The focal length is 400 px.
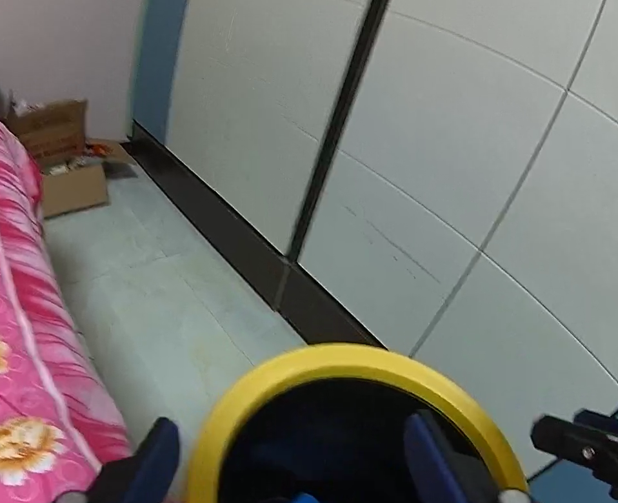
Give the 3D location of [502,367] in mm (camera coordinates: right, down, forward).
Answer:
(352, 196, 634)

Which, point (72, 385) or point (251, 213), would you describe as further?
point (251, 213)

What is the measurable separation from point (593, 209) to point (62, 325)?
66.5cm

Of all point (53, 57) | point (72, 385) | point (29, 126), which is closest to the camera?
point (72, 385)

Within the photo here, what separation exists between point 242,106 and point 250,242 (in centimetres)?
38.4

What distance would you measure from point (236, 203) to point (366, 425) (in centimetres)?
88.3

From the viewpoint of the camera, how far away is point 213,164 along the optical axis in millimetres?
1173

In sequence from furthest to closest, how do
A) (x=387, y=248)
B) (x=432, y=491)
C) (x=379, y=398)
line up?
1. (x=387, y=248)
2. (x=379, y=398)
3. (x=432, y=491)

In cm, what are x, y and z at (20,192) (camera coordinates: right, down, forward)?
(-35.9, -9.2, 40.2)

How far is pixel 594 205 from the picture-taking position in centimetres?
47.4

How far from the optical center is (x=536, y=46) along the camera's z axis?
1.574ft

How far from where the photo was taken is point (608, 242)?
0.47 m

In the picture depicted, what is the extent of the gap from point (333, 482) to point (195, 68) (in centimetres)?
118.7

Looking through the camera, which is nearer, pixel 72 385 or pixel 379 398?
pixel 72 385

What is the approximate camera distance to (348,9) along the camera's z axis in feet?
2.30

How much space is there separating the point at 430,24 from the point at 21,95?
1.44 meters

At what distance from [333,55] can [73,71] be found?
1151 mm

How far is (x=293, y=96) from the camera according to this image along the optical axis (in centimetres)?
87.4

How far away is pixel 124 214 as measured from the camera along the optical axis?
51.69 inches

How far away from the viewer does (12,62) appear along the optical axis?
105.9cm

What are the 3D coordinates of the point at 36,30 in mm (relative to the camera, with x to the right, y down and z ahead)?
(-981, -895, 1056)

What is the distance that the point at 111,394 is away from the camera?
0.77 meters

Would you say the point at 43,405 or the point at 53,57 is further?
the point at 53,57
